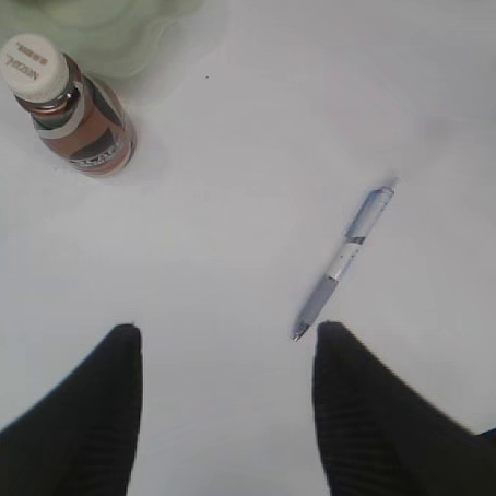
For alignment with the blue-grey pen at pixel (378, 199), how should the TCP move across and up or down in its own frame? Right: 12.0 centimetres / down: 6.2 centimetres
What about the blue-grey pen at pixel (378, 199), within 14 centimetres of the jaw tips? No
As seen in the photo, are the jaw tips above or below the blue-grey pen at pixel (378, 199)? Below
